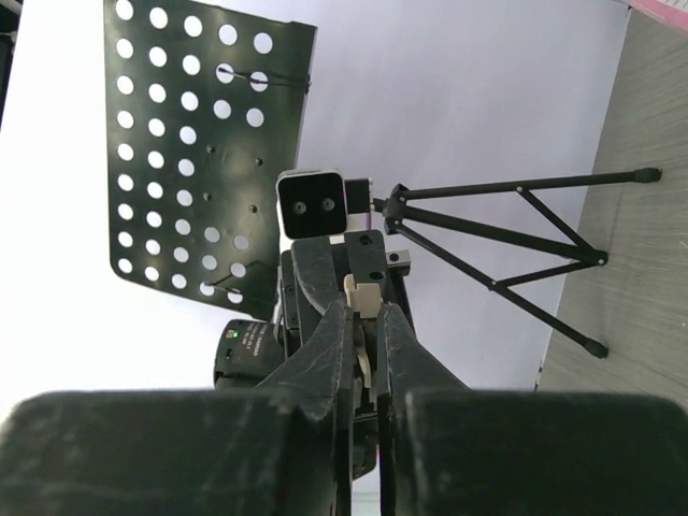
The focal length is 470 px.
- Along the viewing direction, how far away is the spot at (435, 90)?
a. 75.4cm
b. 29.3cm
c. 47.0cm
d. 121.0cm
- a. 75.4cm
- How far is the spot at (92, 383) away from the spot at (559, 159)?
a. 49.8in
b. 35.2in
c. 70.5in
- b. 35.2in
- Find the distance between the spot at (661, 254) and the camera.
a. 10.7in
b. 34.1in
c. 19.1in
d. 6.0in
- c. 19.1in
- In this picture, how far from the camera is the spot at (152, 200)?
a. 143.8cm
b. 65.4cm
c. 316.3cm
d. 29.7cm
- b. 65.4cm
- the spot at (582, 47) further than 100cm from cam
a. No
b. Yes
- a. No
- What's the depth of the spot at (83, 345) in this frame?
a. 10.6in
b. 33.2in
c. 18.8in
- b. 33.2in
